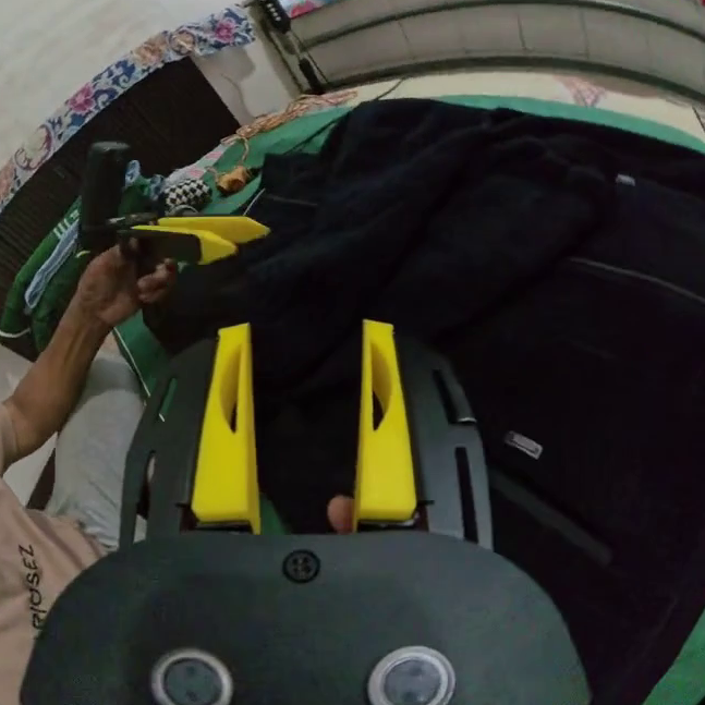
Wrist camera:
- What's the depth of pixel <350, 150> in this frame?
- 19.0 in
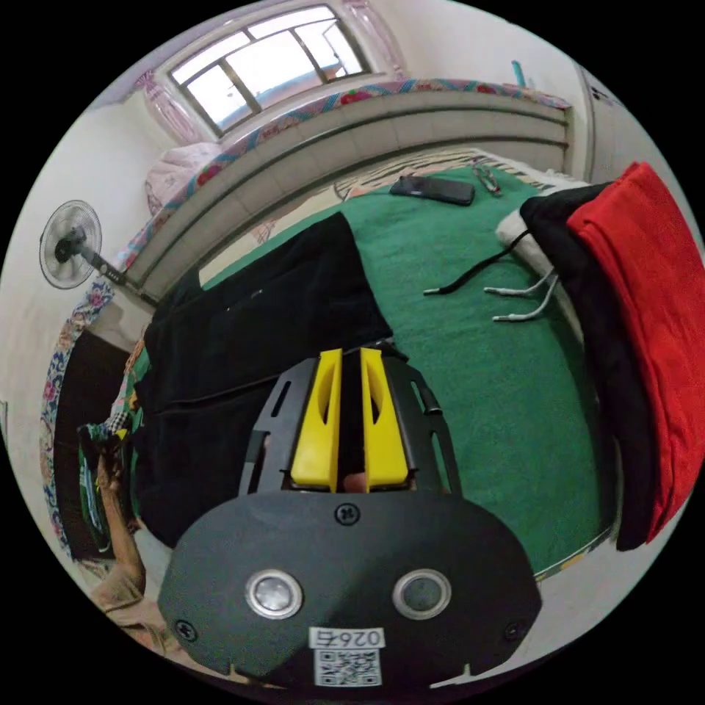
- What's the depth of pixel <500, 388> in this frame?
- 8.7 in
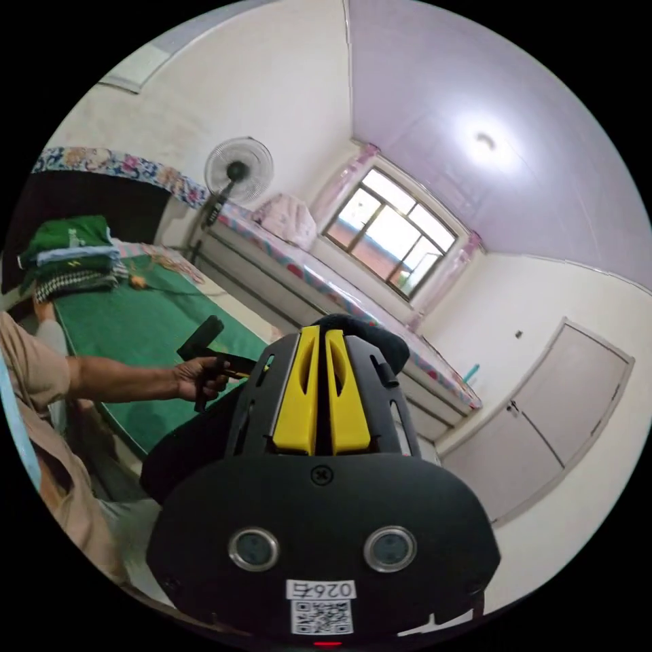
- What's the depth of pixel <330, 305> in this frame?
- 73.3 in
